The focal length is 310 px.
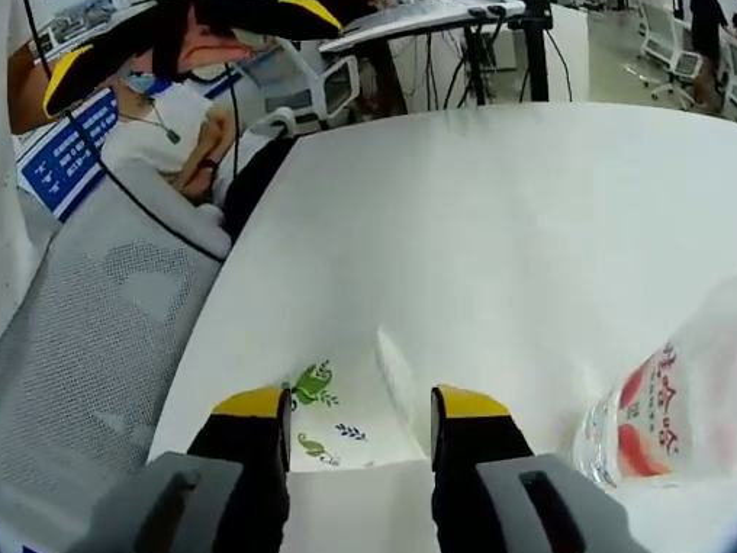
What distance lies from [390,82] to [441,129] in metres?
1.389

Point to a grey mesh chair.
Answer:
(92,334)

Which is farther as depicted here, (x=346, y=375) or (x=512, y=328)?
(x=512, y=328)

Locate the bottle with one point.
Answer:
(694, 385)

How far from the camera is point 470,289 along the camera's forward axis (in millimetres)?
207

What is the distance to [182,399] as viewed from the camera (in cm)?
21.2

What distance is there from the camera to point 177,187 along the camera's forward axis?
2.468ft

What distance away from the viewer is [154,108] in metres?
0.691

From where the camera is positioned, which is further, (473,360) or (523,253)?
(523,253)

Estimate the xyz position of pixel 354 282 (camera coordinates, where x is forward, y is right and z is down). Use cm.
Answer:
(24.1, -1.1, 0.5)

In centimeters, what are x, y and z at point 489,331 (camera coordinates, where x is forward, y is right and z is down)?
(18.4, 7.7, 3.6)

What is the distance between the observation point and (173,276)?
0.269 meters

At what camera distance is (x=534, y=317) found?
0.586 ft

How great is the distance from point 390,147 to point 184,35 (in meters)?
0.267

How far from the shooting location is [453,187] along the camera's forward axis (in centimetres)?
27.6

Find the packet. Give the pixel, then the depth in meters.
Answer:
[346,420], 0.119 meters

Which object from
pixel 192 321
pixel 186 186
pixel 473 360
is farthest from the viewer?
pixel 186 186

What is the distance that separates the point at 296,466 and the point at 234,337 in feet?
0.470

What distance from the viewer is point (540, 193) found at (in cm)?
23.9

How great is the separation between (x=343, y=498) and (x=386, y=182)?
0.284 m
